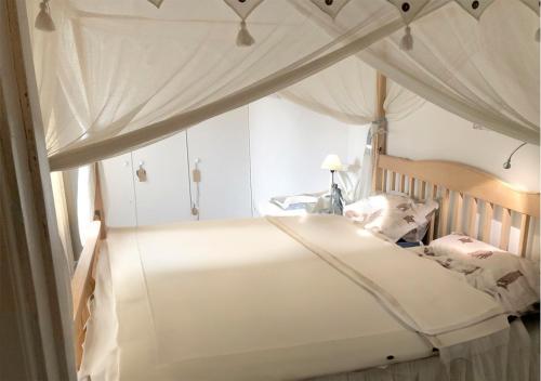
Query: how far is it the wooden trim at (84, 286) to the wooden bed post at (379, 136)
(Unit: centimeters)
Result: 219.6 cm.
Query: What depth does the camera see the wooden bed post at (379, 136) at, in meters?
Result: 4.490 m.
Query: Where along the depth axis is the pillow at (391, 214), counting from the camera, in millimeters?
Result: 4049 mm.
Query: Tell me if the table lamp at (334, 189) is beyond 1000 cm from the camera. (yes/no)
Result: No.
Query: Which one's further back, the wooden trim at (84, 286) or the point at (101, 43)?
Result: The wooden trim at (84, 286).
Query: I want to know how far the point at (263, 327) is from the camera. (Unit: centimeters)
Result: 301.9 cm.
